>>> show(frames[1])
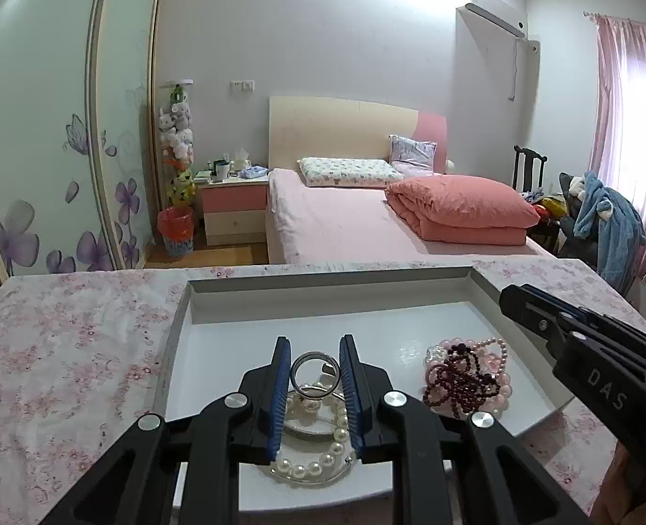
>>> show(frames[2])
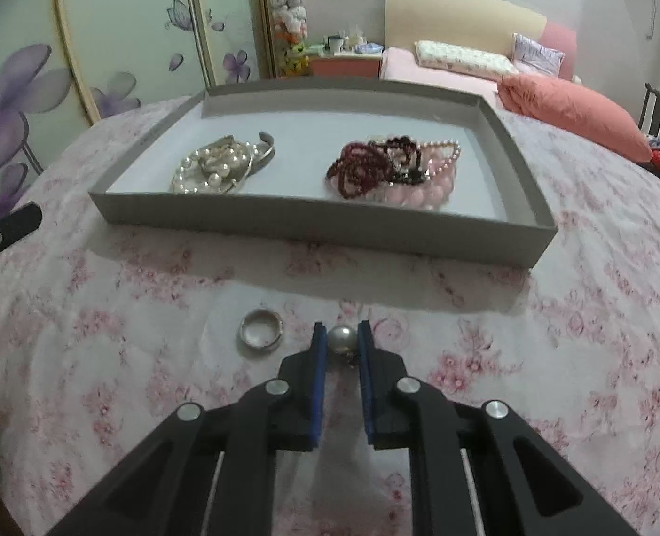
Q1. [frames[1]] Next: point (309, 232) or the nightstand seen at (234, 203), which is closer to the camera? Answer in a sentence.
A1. Between point (309, 232) and the nightstand seen at (234, 203), the one more in the foreground is point (309, 232).

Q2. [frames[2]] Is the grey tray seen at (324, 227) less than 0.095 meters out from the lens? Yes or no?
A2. no

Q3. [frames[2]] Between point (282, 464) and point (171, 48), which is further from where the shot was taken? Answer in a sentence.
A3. Checking point (171, 48) against point (282, 464), the farther from the camera turns out to be point (171, 48).

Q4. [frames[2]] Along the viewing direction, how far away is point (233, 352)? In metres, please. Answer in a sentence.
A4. The distance from the camera to point (233, 352) comes out to 0.13 meters.

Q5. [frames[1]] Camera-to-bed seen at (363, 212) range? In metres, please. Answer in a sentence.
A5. The bed seen at (363, 212) has a depth from the camera of 1.44 meters.

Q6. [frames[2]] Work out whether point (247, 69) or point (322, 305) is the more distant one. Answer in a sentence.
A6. Given point (247, 69) and point (322, 305), the farther one from the lens is point (247, 69).

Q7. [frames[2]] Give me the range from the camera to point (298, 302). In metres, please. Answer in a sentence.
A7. Point (298, 302) is at a depth of 0.14 meters.

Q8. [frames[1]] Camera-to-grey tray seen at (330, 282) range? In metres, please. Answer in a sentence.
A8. In camera coordinates, the grey tray seen at (330, 282) has a depth of 0.29 meters.

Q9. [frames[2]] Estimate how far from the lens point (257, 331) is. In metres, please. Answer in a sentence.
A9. Along the camera's viewing axis, point (257, 331) is 0.13 meters out.

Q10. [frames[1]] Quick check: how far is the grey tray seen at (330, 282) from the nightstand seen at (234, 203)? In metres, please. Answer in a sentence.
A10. The nightstand seen at (234, 203) lies at a distance from the grey tray seen at (330, 282) of about 1.70 meters.

